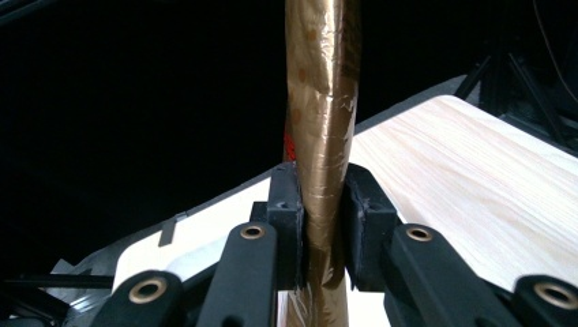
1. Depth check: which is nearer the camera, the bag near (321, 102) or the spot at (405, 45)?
Of the bag near (321, 102) and the spot at (405, 45), the lower depth value goes to the bag near (321, 102).
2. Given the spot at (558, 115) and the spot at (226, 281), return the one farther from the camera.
Comparing the spot at (226, 281) and the spot at (558, 115), the more distant object is the spot at (558, 115).
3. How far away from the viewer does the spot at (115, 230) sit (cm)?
Measured from the camera, the spot at (115, 230) is 116.5 cm away.
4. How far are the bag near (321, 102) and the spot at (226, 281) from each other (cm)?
In the real scene, the bag near (321, 102) and the spot at (226, 281) are separated by 4.4 cm, point to point.
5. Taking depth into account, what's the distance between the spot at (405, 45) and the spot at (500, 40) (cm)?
distance from the spot at (405, 45) to the spot at (500, 40) is roughly 38.3 cm
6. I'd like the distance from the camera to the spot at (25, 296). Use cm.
The distance between the lens and the spot at (25, 296) is 112.6 cm.
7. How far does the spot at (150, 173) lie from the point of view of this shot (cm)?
The photo places the spot at (150, 173) at a depth of 103.7 cm.
